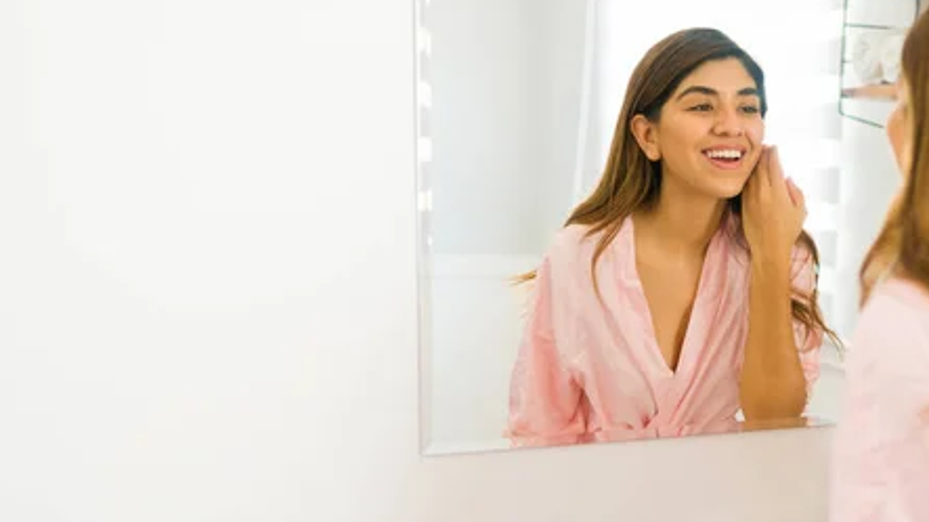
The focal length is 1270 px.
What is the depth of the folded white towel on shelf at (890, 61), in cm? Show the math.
Endpoints: (893, 33), (886, 82)
Real span ~ 6.0 cm
Span in the image = sqrt((893 - 886)**2 + (82 - 33)**2) = 49 px
Depth = focal length * real span / span in the image = 1270 * 6.0 / 49 = 155.5 cm
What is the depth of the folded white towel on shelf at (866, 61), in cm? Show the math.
Endpoints: (866, 31), (867, 84)
Real span ~ 6.4 cm
Span in the image = sqrt((867 - 866)**2 + (84 - 31)**2) = 53 px
Depth = focal length * real span / span in the image = 1270 * 6.4 / 53 = 153.4 cm
